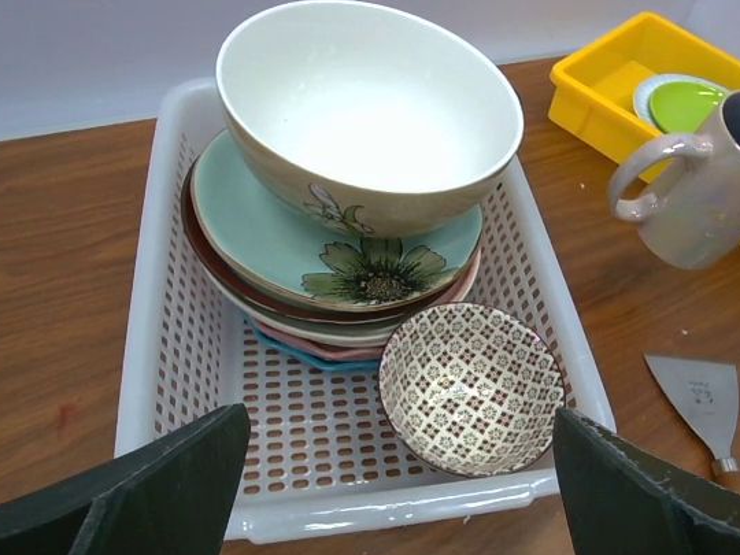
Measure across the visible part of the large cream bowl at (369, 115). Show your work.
True span ≈ 18.0 cm
Edges: (233, 31), (487, 193)
Apparent span = √((487 - 233)² + (193 - 31)²) = 301 px
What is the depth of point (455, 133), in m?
0.372
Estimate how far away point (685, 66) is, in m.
0.700
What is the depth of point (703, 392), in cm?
45.6
